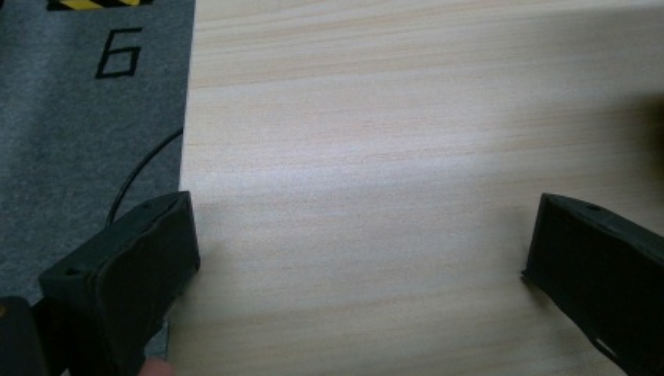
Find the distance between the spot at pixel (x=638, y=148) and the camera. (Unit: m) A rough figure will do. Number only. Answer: 0.11
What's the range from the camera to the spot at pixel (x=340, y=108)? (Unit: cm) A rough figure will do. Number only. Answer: 12
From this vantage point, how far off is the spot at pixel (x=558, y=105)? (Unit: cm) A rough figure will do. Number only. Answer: 12
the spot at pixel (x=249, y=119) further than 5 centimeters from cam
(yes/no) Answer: Yes.
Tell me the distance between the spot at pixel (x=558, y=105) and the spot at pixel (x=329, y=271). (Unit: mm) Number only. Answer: 101
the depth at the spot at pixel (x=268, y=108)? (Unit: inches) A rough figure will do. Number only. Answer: 5
